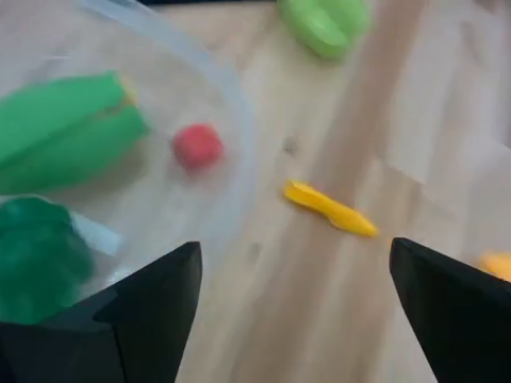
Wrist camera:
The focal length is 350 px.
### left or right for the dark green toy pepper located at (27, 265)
Left.

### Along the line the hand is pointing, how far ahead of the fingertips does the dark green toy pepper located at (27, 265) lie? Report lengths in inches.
0.4 inches.

